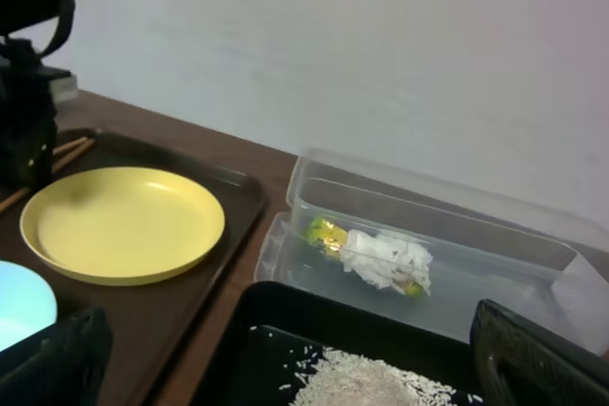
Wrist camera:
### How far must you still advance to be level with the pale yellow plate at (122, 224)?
0.256 metres.

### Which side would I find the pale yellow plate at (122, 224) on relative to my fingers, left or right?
Going by the photo, left.

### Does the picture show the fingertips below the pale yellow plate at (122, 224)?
Yes.

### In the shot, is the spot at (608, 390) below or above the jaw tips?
In the shot, the spot at (608, 390) is below the jaw tips.

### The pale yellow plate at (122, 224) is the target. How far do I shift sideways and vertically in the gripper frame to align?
Move 0.166 metres to the left and 0.105 metres down.

